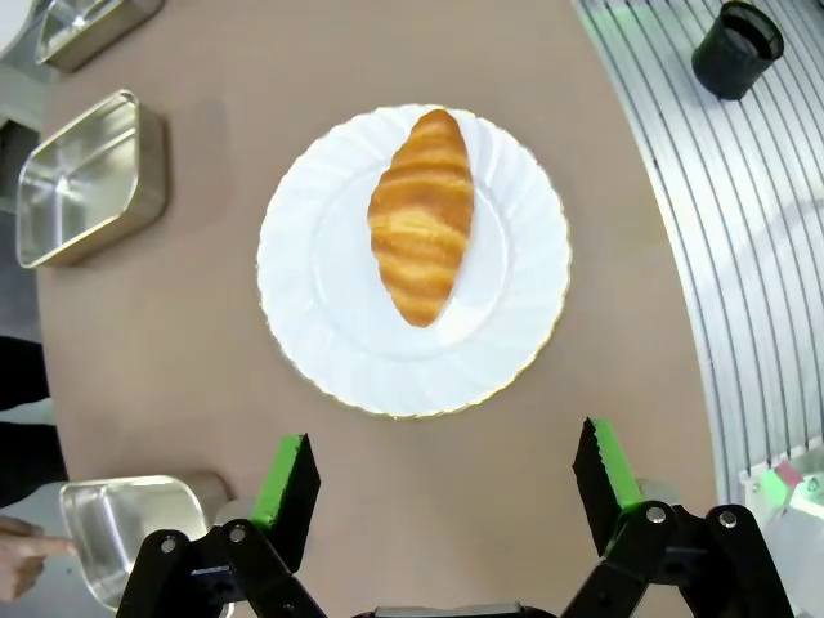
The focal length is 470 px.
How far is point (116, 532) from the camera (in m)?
0.358
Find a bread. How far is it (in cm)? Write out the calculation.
Location: (421, 205)
Edges: (371, 203), (470, 228)
Apparent size = √((470 − 371)² + (228 − 203)²) = 102 px
Real size ≈ 6.5 cm
Distance = focal length × real size / apparent size = 470 × 6.5 / 102 = 30.0 cm
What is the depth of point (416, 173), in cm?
28.4
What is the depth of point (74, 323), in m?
0.385
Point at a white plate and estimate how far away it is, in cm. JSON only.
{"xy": [336, 322], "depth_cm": 32.7}
